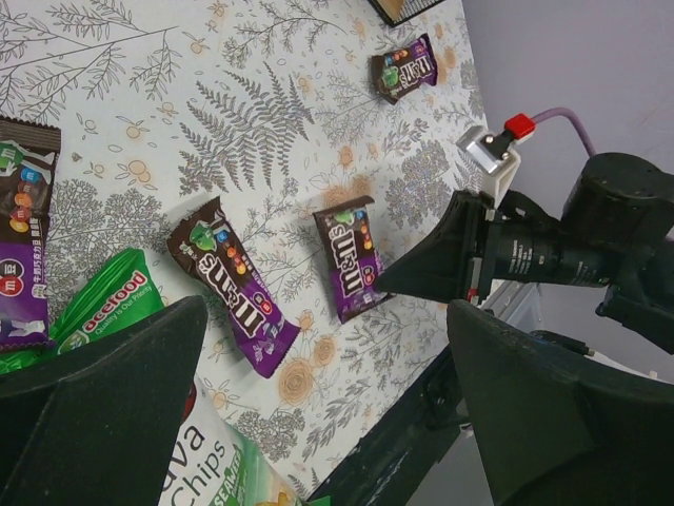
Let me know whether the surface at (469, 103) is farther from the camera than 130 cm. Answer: No
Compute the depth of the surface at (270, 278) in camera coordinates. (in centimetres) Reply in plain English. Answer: Close to 36.0 cm.
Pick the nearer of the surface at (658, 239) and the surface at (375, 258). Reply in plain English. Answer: The surface at (658, 239).
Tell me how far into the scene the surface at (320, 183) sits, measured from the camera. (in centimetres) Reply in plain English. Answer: Close to 40.3 cm.
